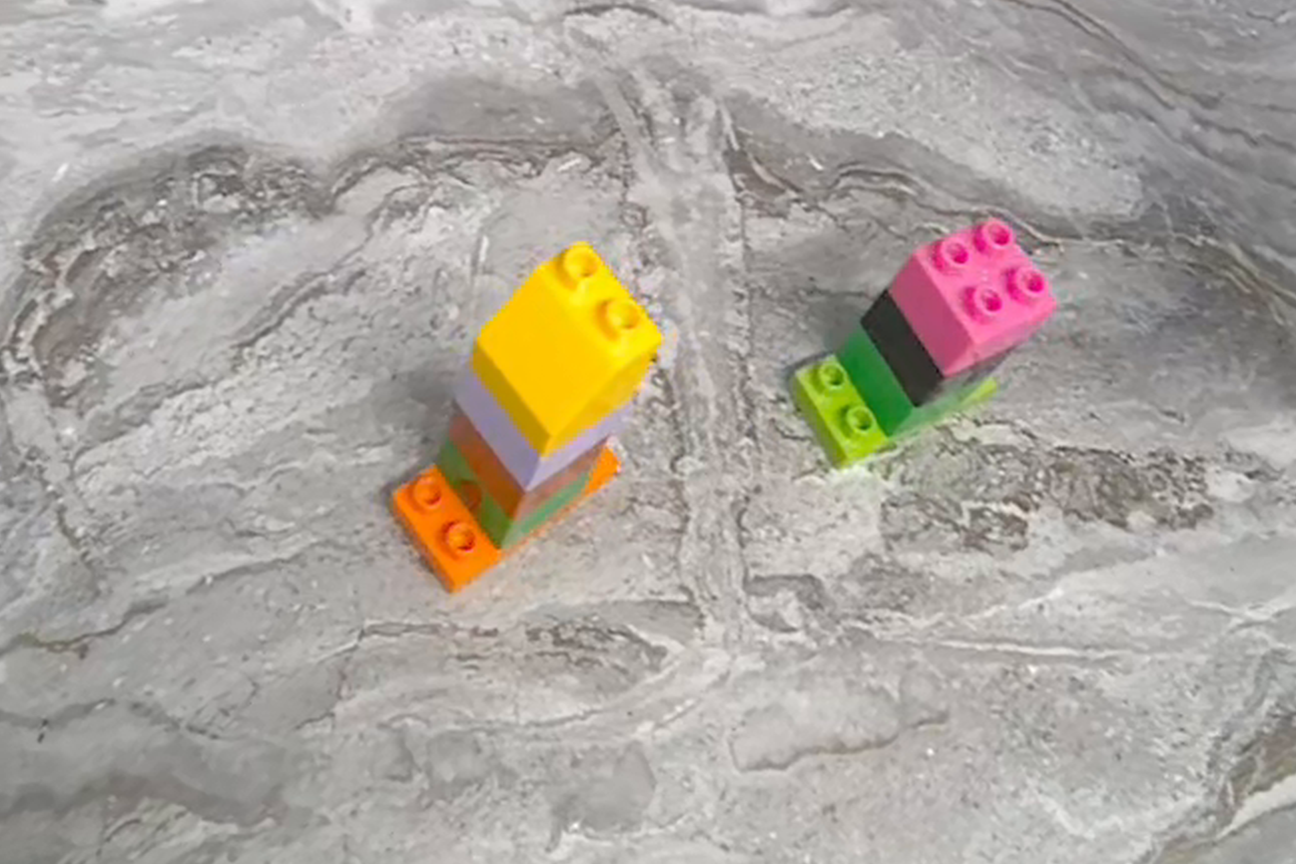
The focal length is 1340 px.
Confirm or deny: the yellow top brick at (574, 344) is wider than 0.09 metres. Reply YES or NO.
NO
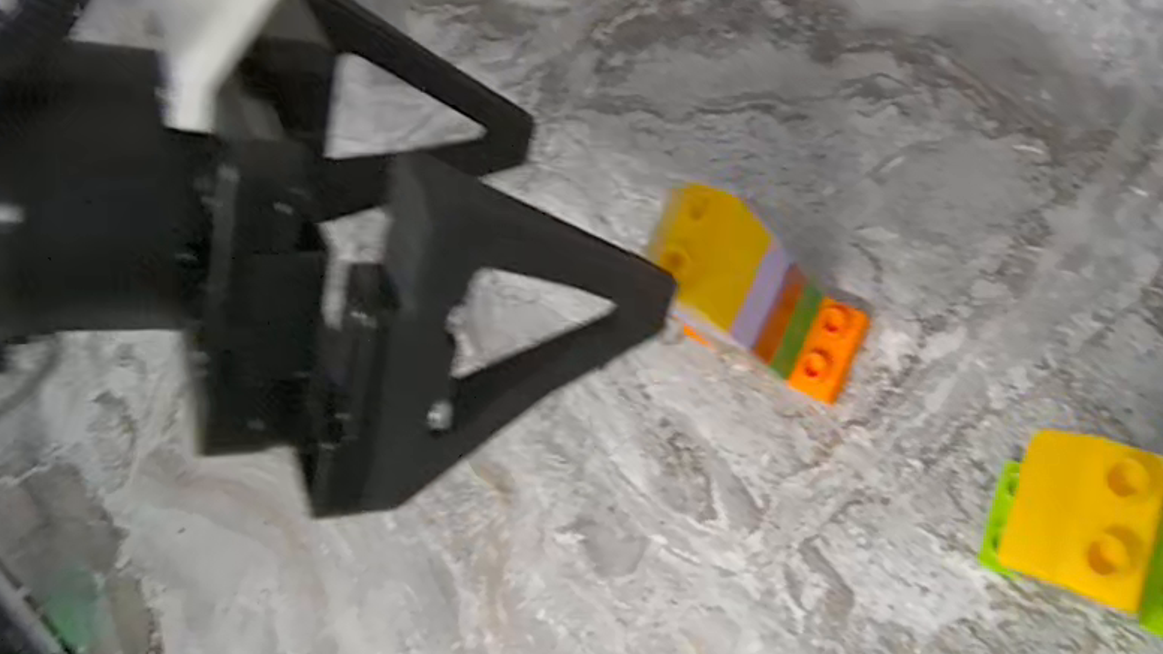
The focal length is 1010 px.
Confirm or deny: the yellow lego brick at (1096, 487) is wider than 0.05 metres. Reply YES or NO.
NO
